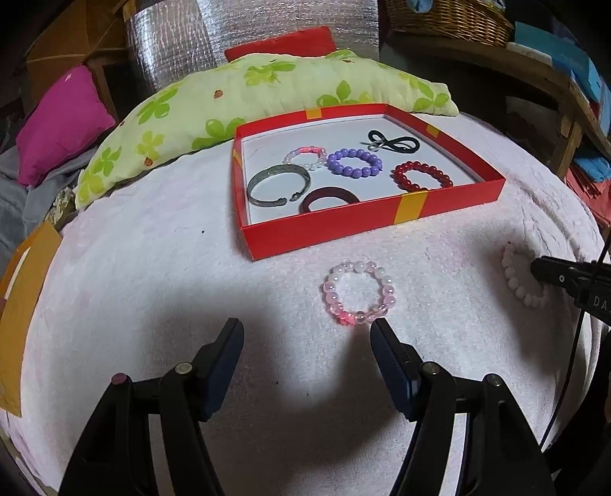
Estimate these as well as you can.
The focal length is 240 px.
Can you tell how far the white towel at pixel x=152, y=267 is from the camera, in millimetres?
181 millimetres from the camera.
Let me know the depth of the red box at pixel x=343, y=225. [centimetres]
Estimated at 16.5 centimetres.
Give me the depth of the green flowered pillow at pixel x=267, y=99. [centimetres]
The depth is 33.0 centimetres.
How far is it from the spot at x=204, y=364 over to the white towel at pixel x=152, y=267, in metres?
roughly 0.145 metres
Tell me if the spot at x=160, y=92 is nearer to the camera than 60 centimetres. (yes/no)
yes
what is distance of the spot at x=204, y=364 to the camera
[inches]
Depth: 3.2 inches.
